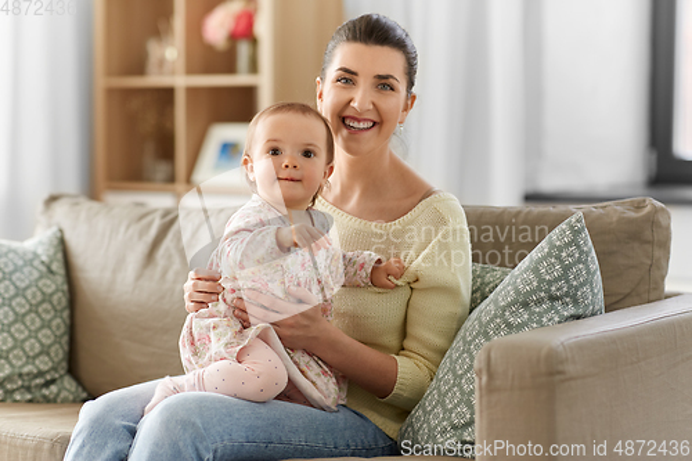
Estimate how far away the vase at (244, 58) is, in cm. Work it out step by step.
Opposite edges: (245, 38), (245, 73)
Physical size ≈ 7.8 cm
Apparent size = 73 - 38 = 35 px
Focal length ≈ 1590 px
Depth = focal length * physical size / apparent size = 1590 * 7.8 / 35 = 354.3 cm
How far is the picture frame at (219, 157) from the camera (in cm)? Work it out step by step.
Opposite edges: (214, 123), (199, 184)
Physical size ≈ 14.0 cm
Apparent size = sqrt((214 - 199)^2 + (184 - 123)^2) = 63 px
Depth = focal length * physical size / apparent size = 1590 * 14.0 / 63 = 353.3 cm
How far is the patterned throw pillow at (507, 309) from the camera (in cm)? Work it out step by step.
Opposite edges: (587, 231), (398, 443)
Physical size ≈ 38.1 cm
Apparent size = sqrt((587 - 398)^2 + (443 - 231)^2) = 284 px
Depth = focal length * physical size / apparent size = 1590 * 38.1 / 284 = 213.3 cm
